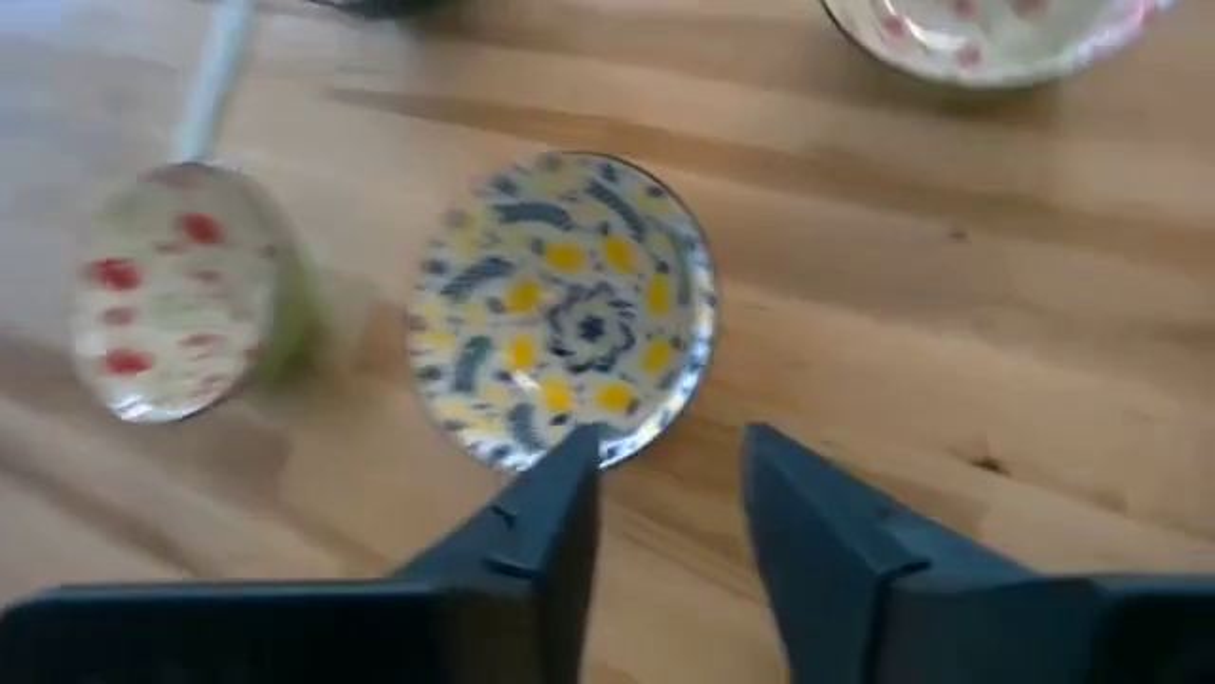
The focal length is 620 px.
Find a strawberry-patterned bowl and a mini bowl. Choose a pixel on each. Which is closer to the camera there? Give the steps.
Strawberry-patterned bowl: pixel (972, 44), depth ≈ 25.0 cm
Mini bowl: pixel (192, 316), depth ≈ 32.1 cm
Compare the depths: 25.0 < 32.1
Closer to the camera: strawberry-patterned bowl
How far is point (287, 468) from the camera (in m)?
0.314
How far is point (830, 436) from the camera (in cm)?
24.7
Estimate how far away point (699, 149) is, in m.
0.278
